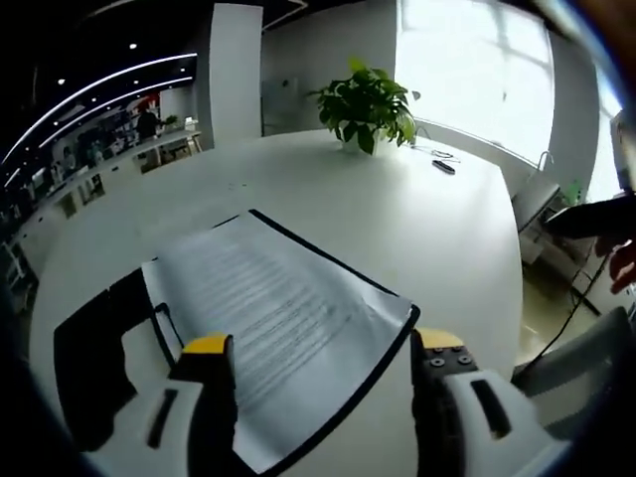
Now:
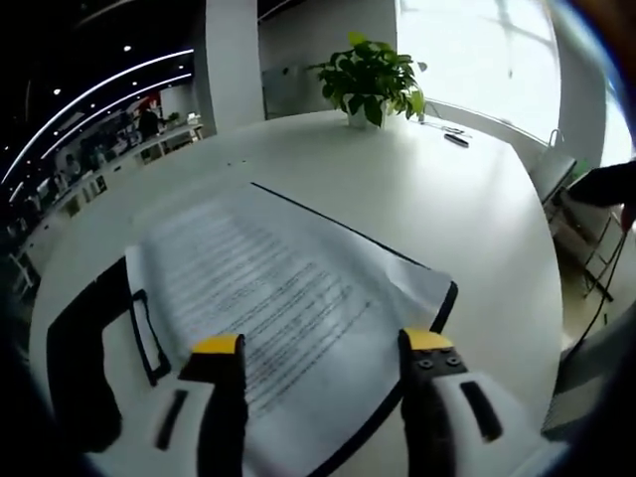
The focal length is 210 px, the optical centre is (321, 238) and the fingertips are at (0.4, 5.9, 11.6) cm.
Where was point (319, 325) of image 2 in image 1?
[311, 334]
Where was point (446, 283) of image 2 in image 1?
[412, 307]
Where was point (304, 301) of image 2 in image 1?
[300, 316]
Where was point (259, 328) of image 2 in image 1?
[263, 336]
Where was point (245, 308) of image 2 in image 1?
[253, 320]
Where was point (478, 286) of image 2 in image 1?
[448, 307]
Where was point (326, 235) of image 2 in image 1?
[316, 266]
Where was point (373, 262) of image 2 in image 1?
[352, 290]
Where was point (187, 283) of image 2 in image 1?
[205, 299]
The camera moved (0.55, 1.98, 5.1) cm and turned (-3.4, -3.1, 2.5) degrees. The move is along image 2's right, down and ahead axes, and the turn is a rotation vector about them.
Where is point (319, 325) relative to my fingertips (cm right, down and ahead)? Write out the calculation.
Match in image 1: (311, 334)
Lens distortion: small
With the camera's turn undone = (311, 334) rotated by (3.4, 3.1, -2.5) degrees = (326, 319)
Shift in x = 326 - 319 = 7 px, too small to triangulate
Estimated depth ≈ 12.7 cm
Right of the camera ≈ -0.1 cm
Down from the camera ≈ 5.6 cm
From the fingertips = (right, down, depth) - fingertips = (-0.1, 5.6, 12.7) - (0.4, 5.9, 11.6) = (-0.5, -0.3, 1.1) cm
Between the fingers? maybe
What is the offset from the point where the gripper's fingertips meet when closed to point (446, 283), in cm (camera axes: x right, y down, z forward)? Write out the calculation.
Match in image 1: (412, 307)
Lens distortion: too large to triangulate
Estimated depth ≈ 14.5 cm
Right of the camera ≈ 10.2 cm
Down from the camera ≈ 3.6 cm
From the fingertips = (right, down, depth) - fingertips = (10.2, 3.6, 14.5) - (0.4, 5.9, 11.6) = (9.8, -2.3, 2.9) cm
Between the fingers? no
